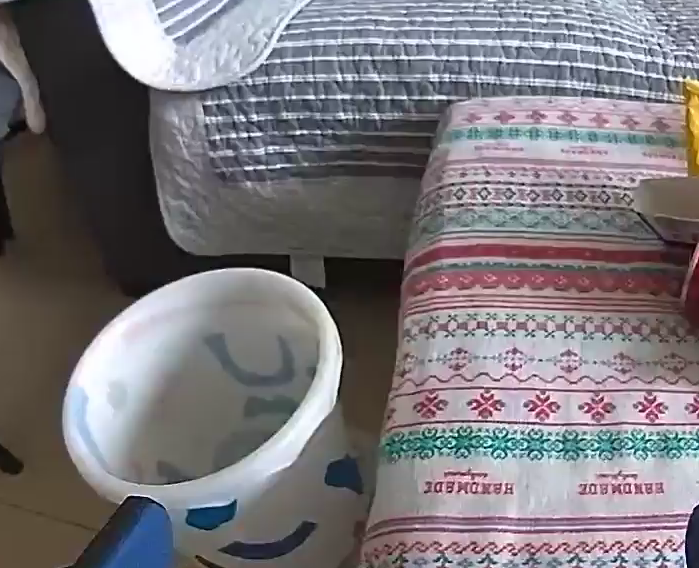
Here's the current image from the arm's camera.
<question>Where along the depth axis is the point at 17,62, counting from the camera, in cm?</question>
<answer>Approximately 69.2 cm.</answer>
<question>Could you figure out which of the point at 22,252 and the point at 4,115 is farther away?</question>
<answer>The point at 22,252.</answer>
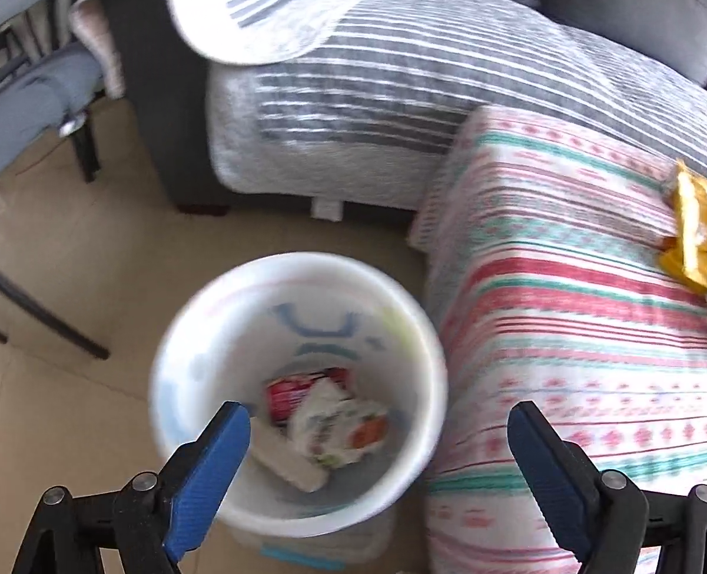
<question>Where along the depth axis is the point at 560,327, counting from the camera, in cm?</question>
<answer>Approximately 21.8 cm.</answer>
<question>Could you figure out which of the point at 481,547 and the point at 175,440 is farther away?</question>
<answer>The point at 175,440.</answer>
